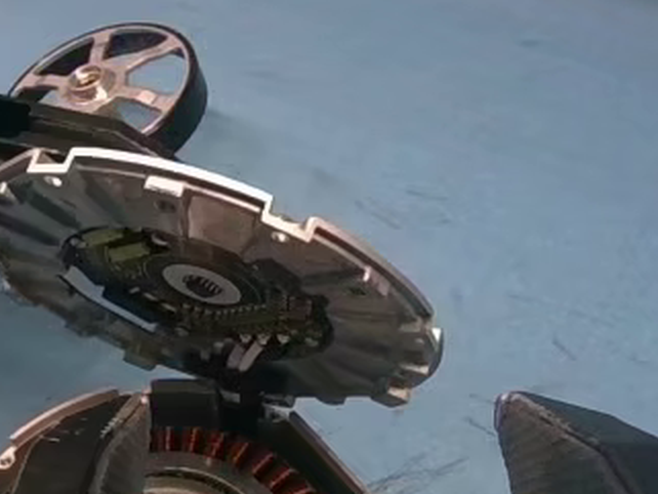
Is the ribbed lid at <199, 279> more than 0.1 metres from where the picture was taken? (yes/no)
yes

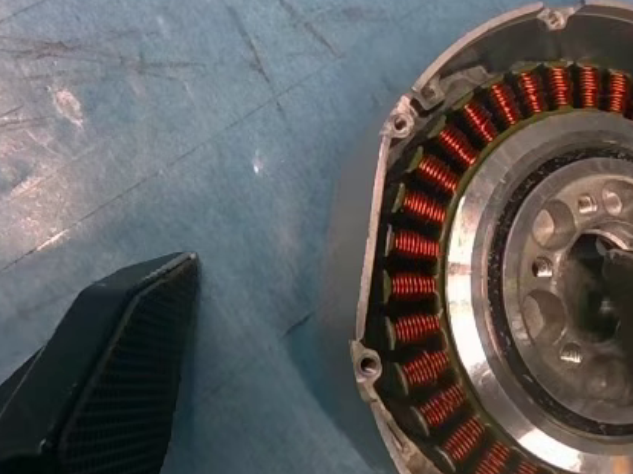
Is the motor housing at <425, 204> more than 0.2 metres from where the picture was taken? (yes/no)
no

